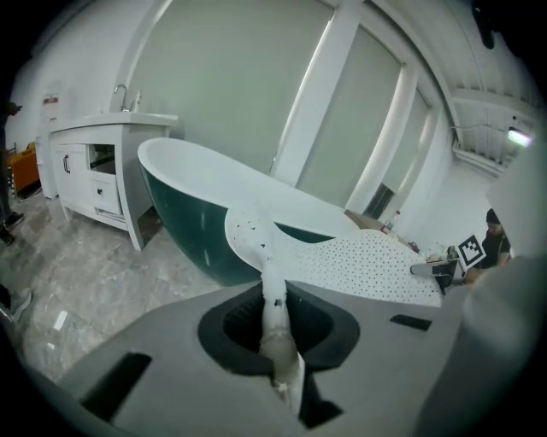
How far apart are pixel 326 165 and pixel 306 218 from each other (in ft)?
2.018

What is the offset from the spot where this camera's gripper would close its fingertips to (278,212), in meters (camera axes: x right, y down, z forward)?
(0.027, -0.091, 0.891)

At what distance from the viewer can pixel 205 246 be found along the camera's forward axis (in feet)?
1.302

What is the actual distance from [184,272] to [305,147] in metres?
1.222

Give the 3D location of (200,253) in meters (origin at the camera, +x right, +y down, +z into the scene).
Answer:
(-0.271, 0.135, 0.431)

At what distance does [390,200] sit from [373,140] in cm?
104.4

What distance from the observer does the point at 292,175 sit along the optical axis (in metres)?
1.032

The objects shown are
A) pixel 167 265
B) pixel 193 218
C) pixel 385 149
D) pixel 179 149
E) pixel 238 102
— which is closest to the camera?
pixel 193 218

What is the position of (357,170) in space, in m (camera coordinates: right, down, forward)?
(0.946, -0.536, 1.256)

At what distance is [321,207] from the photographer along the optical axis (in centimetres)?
104.7

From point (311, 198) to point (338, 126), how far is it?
30.03 inches

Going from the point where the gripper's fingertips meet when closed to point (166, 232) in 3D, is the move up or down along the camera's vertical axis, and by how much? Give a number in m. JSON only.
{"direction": "down", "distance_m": 0.063}

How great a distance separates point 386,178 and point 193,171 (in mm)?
2069

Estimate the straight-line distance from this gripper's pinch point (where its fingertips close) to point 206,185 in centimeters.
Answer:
80.1

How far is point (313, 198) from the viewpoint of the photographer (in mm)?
1060

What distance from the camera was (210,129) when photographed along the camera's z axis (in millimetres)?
852

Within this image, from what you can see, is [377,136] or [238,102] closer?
[238,102]

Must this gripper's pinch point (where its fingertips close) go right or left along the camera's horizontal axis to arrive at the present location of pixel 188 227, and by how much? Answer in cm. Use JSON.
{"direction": "left", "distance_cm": 26.2}

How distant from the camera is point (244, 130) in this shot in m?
0.904

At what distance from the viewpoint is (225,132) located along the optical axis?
0.889 m

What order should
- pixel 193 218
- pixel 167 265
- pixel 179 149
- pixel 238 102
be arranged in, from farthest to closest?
pixel 238 102 → pixel 167 265 → pixel 179 149 → pixel 193 218

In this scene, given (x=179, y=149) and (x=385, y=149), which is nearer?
(x=179, y=149)

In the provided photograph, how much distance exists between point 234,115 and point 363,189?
1468mm

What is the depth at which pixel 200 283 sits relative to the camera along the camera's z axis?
64.5 cm

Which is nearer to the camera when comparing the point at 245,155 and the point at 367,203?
the point at 245,155

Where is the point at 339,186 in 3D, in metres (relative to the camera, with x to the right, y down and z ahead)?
(0.744, -0.353, 1.341)

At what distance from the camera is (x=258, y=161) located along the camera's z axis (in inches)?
41.65
